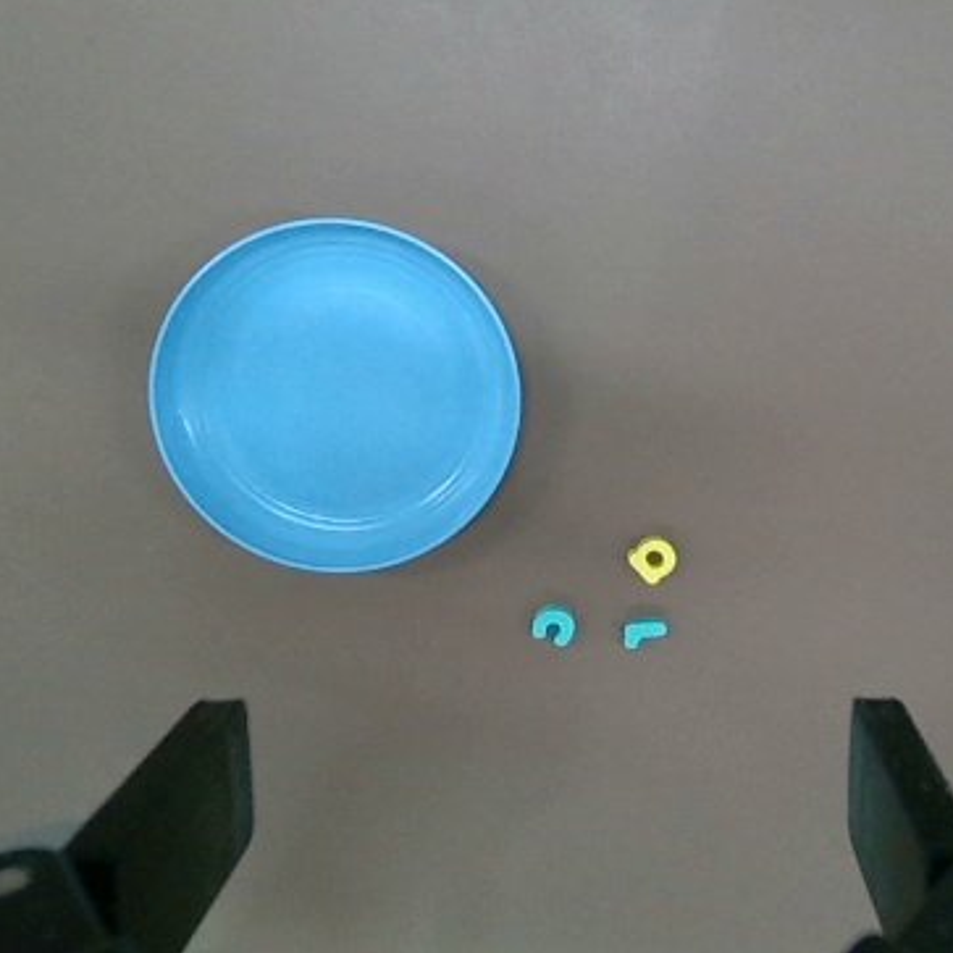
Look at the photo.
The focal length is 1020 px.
1. In this image, how far are the gripper's fingertips from the blue plate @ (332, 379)? I need it in cm.
43.3
